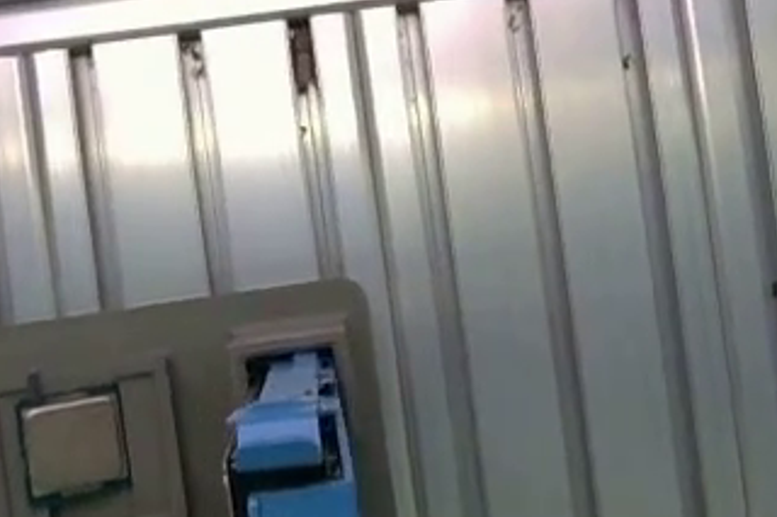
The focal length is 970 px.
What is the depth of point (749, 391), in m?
0.351
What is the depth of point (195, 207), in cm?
34.8
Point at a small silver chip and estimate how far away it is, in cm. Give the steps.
Pixel: (76, 457)
Opposite edges: (26, 453), (119, 438)
Apparent size = √((119 - 26)² + (453 - 438)²) = 94 px
Actual size ≈ 3.2 cm
Distance = focal length × actual size / apparent size = 970 × 3.2 / 94 = 33.0 cm
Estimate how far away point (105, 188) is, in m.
0.352
